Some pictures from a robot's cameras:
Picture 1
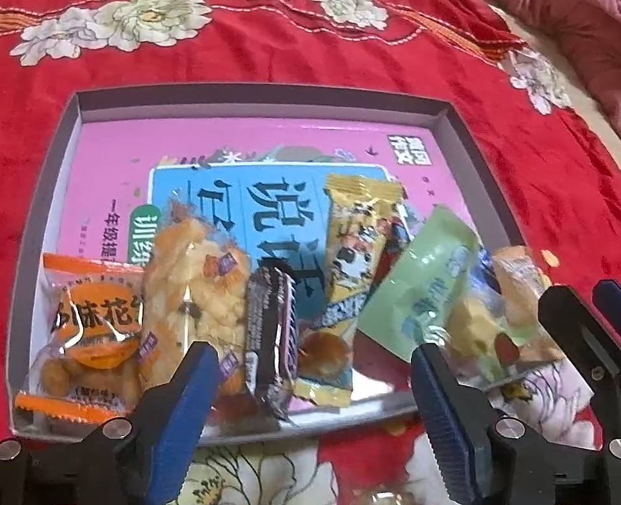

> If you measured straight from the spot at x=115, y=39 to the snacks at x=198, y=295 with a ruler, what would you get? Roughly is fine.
About 29 centimetres.
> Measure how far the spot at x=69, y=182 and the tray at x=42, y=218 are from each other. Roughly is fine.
approx 4 centimetres
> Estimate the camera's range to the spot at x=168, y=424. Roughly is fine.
The spot at x=168, y=424 sits about 8 centimetres away.
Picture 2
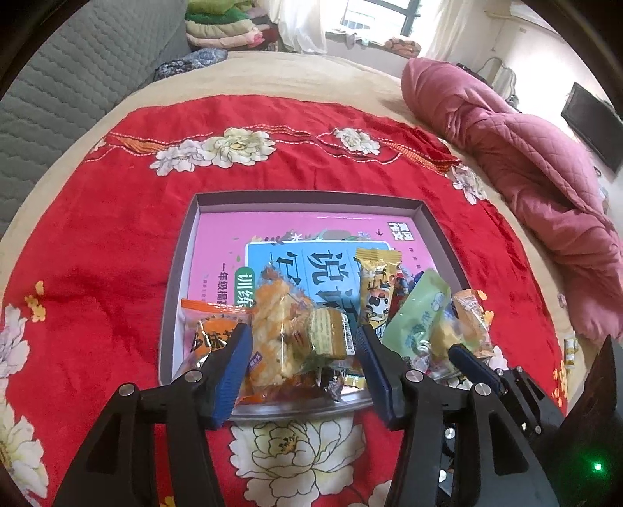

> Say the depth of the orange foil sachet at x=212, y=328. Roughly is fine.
Roughly 16 centimetres.
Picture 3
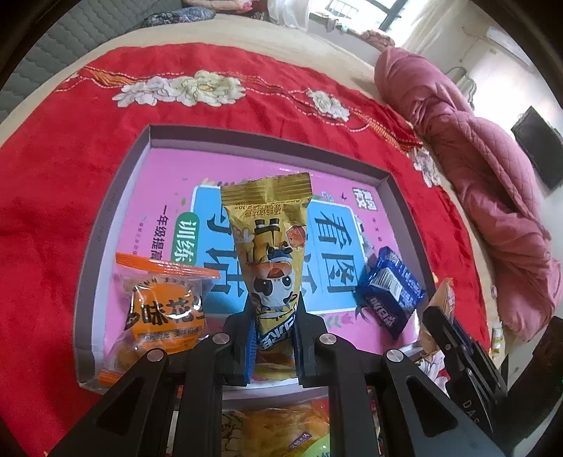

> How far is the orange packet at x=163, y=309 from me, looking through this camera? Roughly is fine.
10 centimetres.
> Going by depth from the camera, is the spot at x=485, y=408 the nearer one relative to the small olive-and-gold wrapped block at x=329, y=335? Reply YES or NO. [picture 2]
YES
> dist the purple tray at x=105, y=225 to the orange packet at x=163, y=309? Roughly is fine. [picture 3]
They're about 8 centimetres apart.
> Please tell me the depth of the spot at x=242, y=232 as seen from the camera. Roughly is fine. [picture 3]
The camera is 9 centimetres from the spot at x=242, y=232.
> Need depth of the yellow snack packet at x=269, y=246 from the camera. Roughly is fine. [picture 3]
9 centimetres, roughly.
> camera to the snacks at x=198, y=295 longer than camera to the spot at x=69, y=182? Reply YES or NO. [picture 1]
NO
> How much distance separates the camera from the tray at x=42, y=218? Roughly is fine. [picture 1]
Somewhere near 19 centimetres.
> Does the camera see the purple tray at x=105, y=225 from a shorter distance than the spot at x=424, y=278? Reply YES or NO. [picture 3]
YES
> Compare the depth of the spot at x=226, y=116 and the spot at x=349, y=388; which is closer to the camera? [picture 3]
The spot at x=349, y=388.
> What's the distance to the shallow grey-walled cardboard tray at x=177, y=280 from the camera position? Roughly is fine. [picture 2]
That's 19 centimetres.
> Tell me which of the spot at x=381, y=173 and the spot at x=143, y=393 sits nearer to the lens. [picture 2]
The spot at x=143, y=393, by the look of it.
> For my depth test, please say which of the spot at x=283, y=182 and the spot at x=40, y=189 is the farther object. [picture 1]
The farther one is the spot at x=283, y=182.
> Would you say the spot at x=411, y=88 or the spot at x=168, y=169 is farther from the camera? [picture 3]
The more distant is the spot at x=411, y=88.
